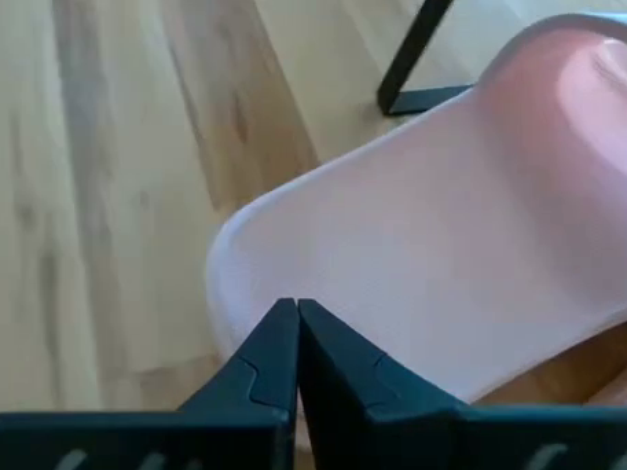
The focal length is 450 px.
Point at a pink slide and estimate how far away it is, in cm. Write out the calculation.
Position in the image: (484, 238)
Opposite edges: (422, 117), (538, 363)
Span in the image = √((538 − 422)² + (363 − 117)²) = 272 px
Actual span ≈ 8.9 cm
Depth = focal length × actual span / span in the image = 450 × 8.9 / 272 = 14.7 cm
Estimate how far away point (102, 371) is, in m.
0.13
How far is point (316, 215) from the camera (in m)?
0.15
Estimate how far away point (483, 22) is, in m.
0.23
